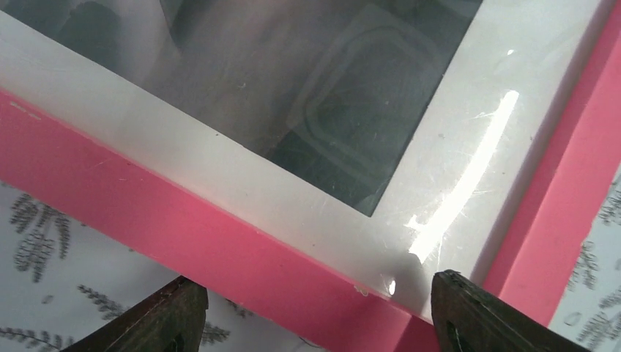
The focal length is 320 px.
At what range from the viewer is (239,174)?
3.99 inches

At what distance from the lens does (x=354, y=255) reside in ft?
0.343

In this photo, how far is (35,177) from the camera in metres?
0.085

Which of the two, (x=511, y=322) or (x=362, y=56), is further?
(x=362, y=56)

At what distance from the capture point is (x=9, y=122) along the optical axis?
8.6 cm

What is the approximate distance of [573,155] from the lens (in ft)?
0.354

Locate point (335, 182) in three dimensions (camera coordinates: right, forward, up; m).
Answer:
(0.008, 0.106, -0.002)

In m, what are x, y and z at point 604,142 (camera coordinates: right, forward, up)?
(0.101, 0.108, 0.011)

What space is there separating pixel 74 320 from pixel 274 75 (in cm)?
10.1

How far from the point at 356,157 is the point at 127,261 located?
0.272 feet

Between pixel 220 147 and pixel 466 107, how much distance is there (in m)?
0.087

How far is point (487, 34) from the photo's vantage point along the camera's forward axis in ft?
0.385

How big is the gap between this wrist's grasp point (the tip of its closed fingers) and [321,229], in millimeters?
19

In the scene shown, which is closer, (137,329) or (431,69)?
(137,329)

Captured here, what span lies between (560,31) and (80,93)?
17.3 cm

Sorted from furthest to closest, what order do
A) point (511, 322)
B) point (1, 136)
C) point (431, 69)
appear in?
point (431, 69) > point (1, 136) > point (511, 322)

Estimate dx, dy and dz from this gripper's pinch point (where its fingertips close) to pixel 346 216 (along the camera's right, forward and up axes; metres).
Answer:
(0.009, 0.010, 0.021)

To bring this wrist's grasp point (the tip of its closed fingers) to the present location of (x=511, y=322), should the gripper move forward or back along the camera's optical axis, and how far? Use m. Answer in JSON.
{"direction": "back", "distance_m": 0.035}

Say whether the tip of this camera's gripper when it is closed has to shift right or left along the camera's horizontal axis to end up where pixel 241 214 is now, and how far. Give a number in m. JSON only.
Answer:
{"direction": "left", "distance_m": 0.024}

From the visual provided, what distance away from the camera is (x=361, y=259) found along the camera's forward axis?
0.344 ft

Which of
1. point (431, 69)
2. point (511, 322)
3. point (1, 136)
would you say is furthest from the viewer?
point (431, 69)

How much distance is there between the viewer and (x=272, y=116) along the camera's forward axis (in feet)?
0.342

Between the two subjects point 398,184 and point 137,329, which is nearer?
point 137,329

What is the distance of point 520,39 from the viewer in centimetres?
12.0

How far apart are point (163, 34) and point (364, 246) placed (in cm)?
9.4

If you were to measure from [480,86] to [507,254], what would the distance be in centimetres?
6.1

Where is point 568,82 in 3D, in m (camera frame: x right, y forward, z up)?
(0.100, 0.121, 0.036)
